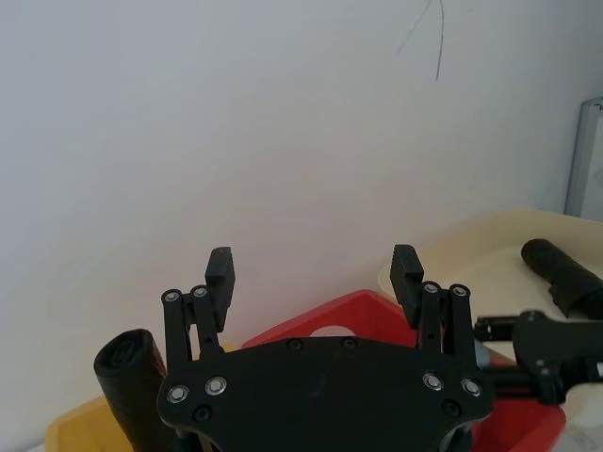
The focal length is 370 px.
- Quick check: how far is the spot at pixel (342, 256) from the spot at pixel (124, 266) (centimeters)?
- about 29.0 cm
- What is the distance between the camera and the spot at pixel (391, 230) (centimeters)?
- about 58.2 cm
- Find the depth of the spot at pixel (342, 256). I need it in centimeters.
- about 53.7 cm
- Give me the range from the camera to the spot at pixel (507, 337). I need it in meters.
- about 0.294 m
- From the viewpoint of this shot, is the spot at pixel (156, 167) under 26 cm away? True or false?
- false
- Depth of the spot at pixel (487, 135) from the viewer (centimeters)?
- about 63.4 cm
